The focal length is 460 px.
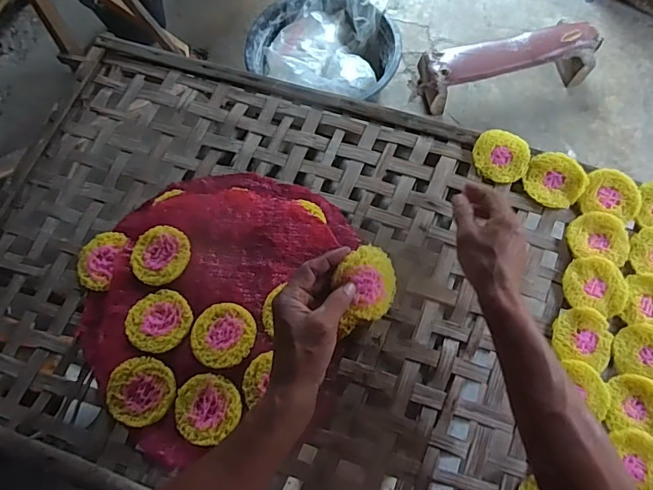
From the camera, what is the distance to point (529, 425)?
0.439 metres

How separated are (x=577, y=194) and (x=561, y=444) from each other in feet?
1.133

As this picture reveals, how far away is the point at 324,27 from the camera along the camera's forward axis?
63.41 inches

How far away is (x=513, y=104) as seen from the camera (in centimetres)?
168.2

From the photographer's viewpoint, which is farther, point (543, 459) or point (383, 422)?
point (383, 422)

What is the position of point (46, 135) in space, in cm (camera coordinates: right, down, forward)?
(-40.8, -15.9, 67.7)

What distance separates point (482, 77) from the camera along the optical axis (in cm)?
162.5

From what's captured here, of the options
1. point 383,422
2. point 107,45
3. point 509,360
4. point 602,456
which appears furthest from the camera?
point 107,45

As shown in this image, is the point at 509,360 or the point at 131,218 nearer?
the point at 509,360

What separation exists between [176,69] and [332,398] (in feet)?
1.739

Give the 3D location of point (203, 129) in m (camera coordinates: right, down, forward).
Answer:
(-0.181, -0.170, 0.681)

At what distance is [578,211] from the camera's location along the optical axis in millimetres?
619

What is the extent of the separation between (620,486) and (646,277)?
30.7cm

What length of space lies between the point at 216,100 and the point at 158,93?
9.1 centimetres

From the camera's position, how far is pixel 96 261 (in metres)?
0.616

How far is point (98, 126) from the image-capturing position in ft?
2.236

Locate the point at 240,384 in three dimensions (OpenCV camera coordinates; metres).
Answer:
(-0.102, 0.164, 0.546)

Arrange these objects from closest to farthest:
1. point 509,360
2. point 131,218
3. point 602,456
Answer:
point 602,456 → point 509,360 → point 131,218

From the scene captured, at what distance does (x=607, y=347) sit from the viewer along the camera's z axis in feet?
1.834

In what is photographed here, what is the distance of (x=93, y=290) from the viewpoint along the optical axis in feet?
1.986

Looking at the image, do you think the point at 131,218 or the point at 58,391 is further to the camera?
the point at 131,218

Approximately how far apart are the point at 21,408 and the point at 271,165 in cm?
44.2

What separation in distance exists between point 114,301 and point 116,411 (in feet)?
0.440
